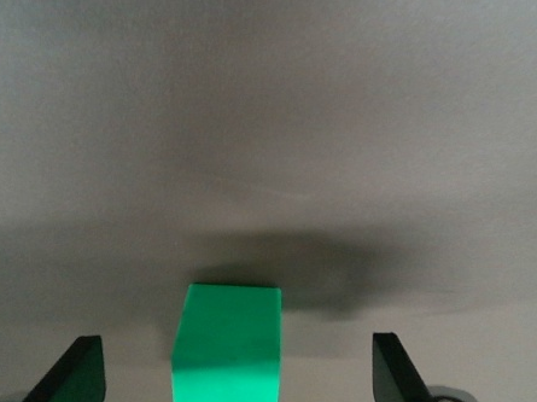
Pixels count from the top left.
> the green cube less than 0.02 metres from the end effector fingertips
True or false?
True
